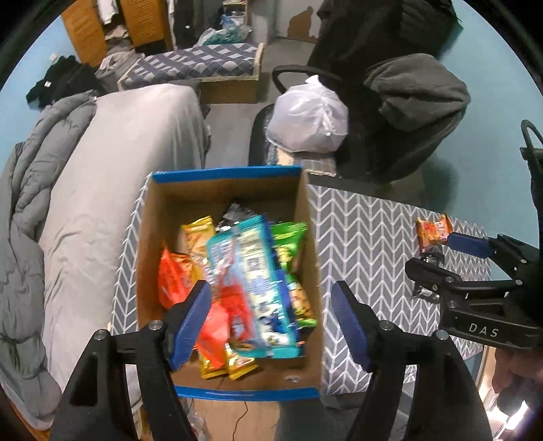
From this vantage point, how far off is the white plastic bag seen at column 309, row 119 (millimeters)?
About 538 millimeters.
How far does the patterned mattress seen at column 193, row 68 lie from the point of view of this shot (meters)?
About 1.023 meters.
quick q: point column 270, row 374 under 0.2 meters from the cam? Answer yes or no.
No.
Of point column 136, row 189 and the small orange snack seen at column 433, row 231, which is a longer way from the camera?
Point column 136, row 189.
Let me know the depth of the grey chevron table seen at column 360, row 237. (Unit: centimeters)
About 36.3 centimeters.
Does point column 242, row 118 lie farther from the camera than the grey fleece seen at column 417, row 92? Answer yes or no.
Yes.
